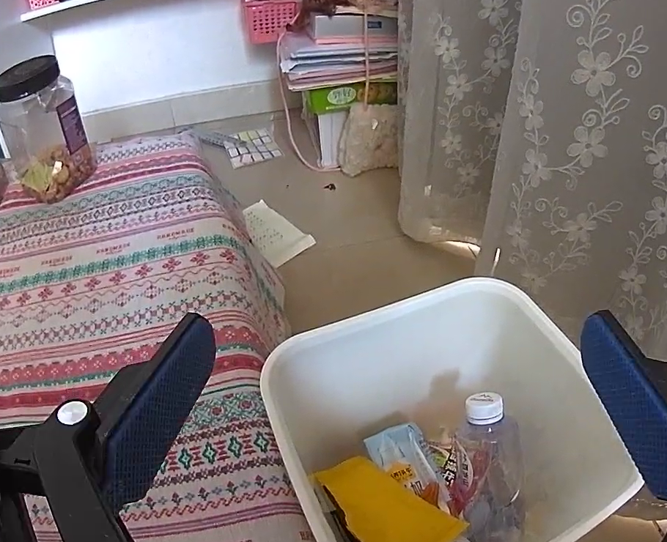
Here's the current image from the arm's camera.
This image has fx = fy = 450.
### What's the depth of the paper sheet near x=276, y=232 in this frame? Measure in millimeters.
About 848 mm.

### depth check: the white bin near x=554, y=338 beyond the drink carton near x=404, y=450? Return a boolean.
False

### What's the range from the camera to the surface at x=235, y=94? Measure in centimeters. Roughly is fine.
About 120 cm.

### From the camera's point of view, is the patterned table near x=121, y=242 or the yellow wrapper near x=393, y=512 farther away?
The patterned table.

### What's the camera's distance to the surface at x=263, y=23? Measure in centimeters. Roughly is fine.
About 94 cm.

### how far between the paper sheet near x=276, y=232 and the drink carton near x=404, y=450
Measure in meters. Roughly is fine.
About 0.53 m.

